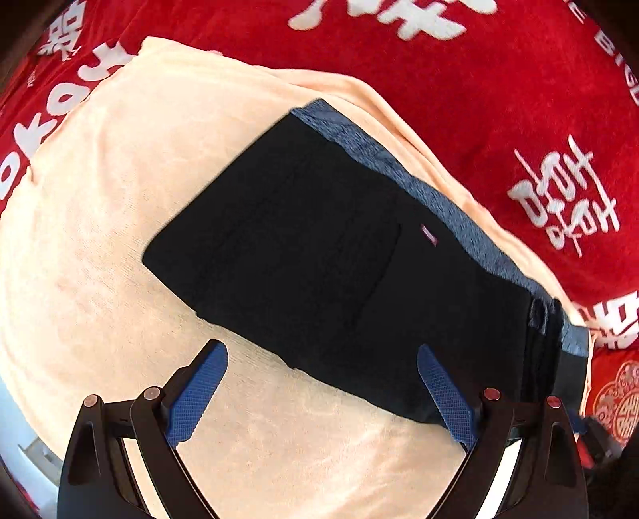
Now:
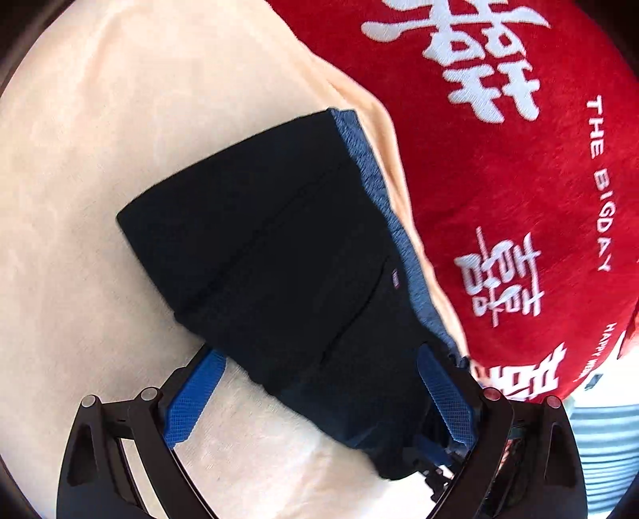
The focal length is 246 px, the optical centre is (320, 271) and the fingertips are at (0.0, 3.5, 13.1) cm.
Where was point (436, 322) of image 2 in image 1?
[507, 268]
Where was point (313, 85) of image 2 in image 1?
[285, 94]
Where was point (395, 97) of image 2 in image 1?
[360, 65]
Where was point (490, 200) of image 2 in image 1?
[507, 115]
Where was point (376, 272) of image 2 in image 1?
[392, 233]
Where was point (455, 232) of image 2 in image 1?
[494, 164]
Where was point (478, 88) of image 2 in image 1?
[419, 12]
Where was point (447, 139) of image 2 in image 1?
[429, 76]
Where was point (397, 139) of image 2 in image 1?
[386, 100]
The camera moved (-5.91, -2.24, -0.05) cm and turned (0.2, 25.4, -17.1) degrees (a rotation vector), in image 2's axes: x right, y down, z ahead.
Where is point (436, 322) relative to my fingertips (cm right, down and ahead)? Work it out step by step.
In image 1: (507, 268)
Lens distortion: too large to triangulate
Estimated depth ≈ 28.9 cm
Right of the camera ≈ 15.1 cm
Down from the camera ≈ 6.7 cm
From the fingertips = (right, down, depth) - fingertips = (15.1, 6.7, 28.9) - (0.0, 3.5, 13.1) = (15.1, 3.2, 15.8) cm
Would the fingertips close on that exact spot? no
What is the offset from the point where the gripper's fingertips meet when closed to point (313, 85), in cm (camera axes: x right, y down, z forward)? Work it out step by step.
In image 1: (285, 94)
Lens distortion: too large to triangulate
Estimated depth ≈ 17.8 cm
Right of the camera ≈ -0.7 cm
Down from the camera ≈ -17.0 cm
From the fingertips = (right, down, depth) - fingertips = (-0.7, -17.0, 17.8) - (0.0, 3.5, 13.1) = (-0.7, -20.5, 4.7) cm
Would the fingertips close on that exact spot? no
